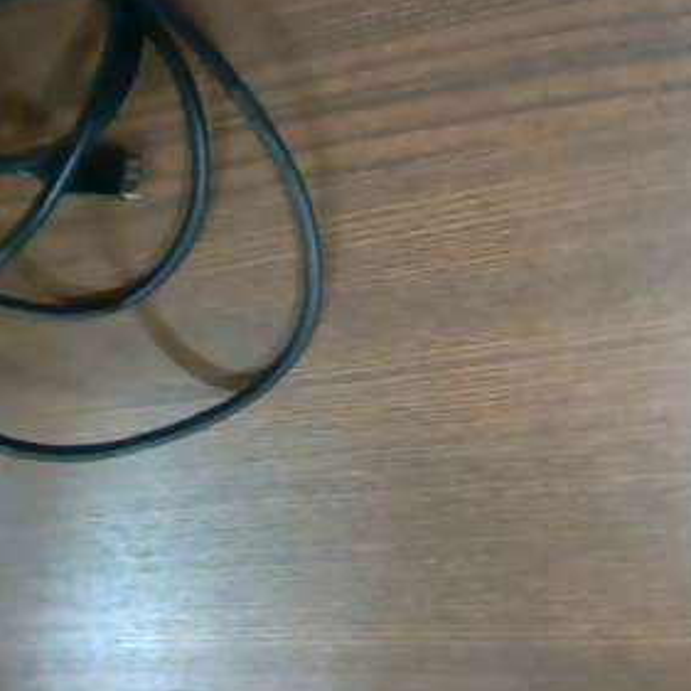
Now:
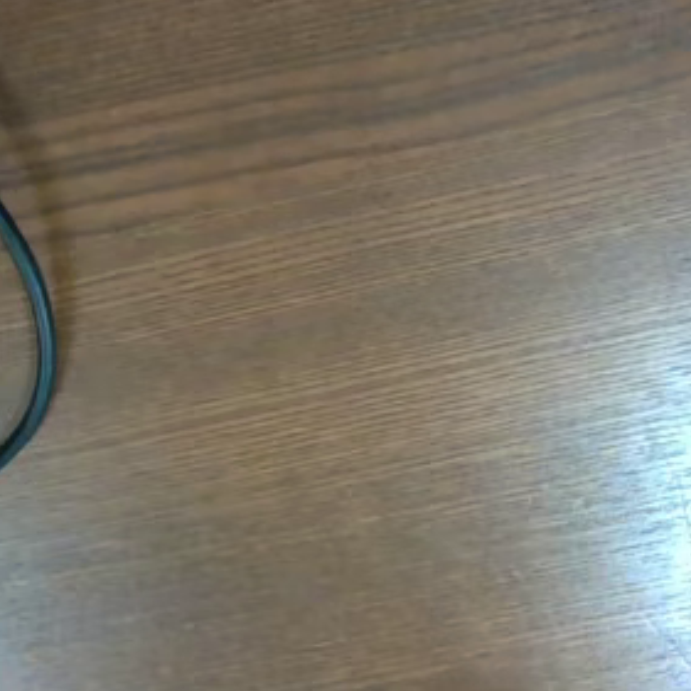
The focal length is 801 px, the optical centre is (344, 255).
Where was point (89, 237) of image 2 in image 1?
[359, 172]
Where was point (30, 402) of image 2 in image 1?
[295, 331]
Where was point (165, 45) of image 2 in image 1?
out of view
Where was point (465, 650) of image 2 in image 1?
out of view
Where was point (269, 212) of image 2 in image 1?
[543, 153]
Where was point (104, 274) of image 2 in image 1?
[371, 210]
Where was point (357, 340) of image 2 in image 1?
[629, 291]
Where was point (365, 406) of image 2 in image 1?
[631, 361]
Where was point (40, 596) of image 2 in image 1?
[292, 513]
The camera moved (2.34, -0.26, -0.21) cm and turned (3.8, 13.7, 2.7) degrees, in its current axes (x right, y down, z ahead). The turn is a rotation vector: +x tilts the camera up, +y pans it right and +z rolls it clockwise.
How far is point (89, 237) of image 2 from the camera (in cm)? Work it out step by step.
Same point in image 1: (359, 172)
Lens distortion: small
With the camera's turn undone = (359, 172) rotated by (-3.8, -13.7, -2.7) degrees = (162, 228)
Disparity in x = 162 - 89 = 73 px
Pixels from centre = 162 - 344 = -182 px
Depth = (focal length × move right - pixels from centre × move ahead) / disparity = (801 × 2.34 - (-182) × (-0.21)) / 73 = (1874.34 - 38.22) / 73 = 1836.12 / 73 = 25.2 cm
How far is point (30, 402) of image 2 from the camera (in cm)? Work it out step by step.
Same point in image 1: (295, 331)
Lens distortion: small
With the camera's turn undone = (295, 331) rotated by (-3.8, -13.7, -2.7) degrees = (100, 397)
Disparity in x = 100 - 30 = 70 px
Pixels from centre = 100 - 344 = -244 px
Depth = (focal length × move right - pixels from centre × move ahead) / disparity = (801 × 2.34 - (-244) × (-0.21)) / 70 = (1874.34 - 51.24) / 70 = 1823.1 / 70 = 26.0 cm
